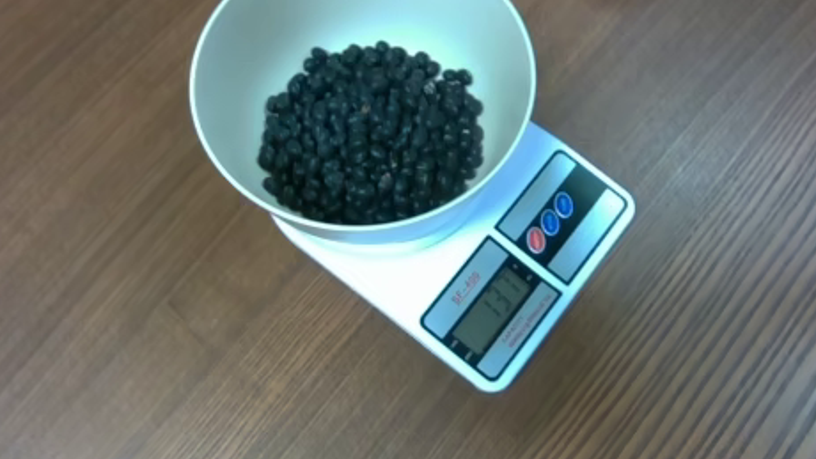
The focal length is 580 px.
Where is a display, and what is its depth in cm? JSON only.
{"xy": [494, 307], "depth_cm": 33.2}
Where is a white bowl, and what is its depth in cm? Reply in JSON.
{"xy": [447, 16], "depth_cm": 32.5}
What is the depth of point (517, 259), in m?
0.339
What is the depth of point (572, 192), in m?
0.349
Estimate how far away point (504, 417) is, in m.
0.335
